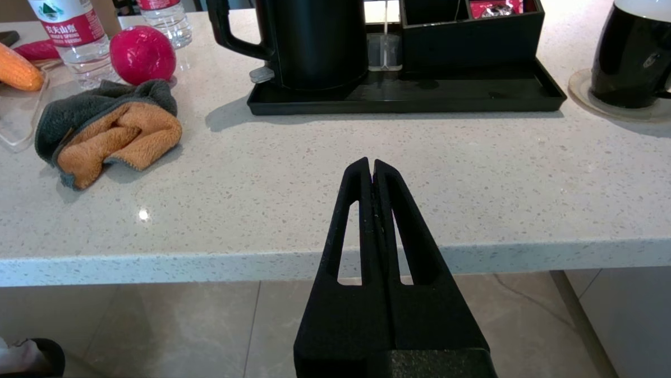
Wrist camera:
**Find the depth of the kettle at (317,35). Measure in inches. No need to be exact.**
16

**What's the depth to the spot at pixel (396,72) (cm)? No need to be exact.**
48

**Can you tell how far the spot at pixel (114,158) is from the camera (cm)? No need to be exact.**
36

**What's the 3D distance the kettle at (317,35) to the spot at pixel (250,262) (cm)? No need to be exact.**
27

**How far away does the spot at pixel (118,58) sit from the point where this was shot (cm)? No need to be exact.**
46

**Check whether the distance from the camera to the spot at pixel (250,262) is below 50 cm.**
Yep.

